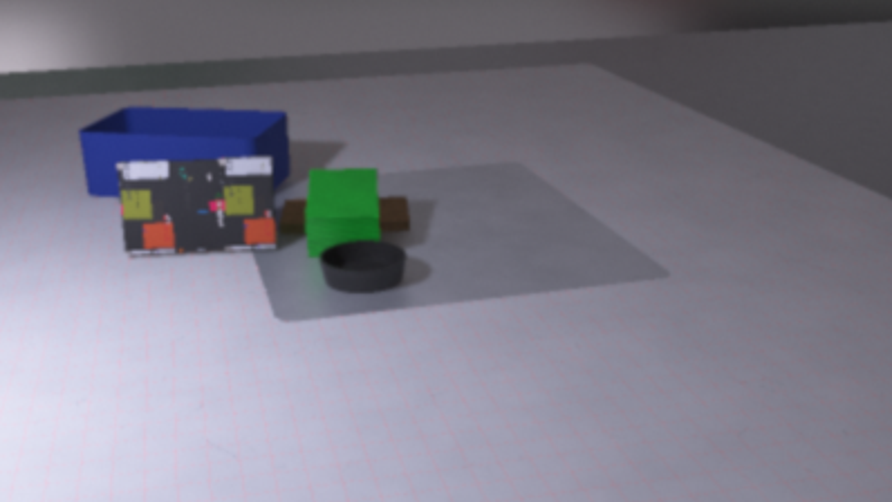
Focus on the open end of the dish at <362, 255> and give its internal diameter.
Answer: approximately 0.07m
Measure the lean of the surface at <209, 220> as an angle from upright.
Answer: approximately 13 deg
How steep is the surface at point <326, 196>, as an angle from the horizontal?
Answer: approximately 9 deg
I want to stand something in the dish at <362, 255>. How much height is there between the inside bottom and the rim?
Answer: approximately 0.02m
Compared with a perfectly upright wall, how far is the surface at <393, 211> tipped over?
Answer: approximately 89 deg
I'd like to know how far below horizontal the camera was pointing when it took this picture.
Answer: approximately 21 deg
